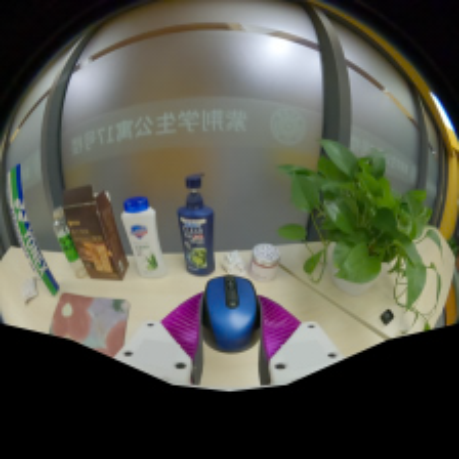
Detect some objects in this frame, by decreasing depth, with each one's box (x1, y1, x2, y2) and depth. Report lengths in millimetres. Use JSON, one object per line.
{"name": "crumpled white tissue", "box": [221, 250, 246, 277], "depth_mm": 446}
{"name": "small white jar", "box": [250, 244, 281, 281], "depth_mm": 400}
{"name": "blue pump bottle", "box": [178, 174, 215, 277], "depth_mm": 358}
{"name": "white bottle with blue cap", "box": [121, 197, 166, 277], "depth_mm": 335}
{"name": "brown box", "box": [64, 184, 129, 281], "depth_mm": 303}

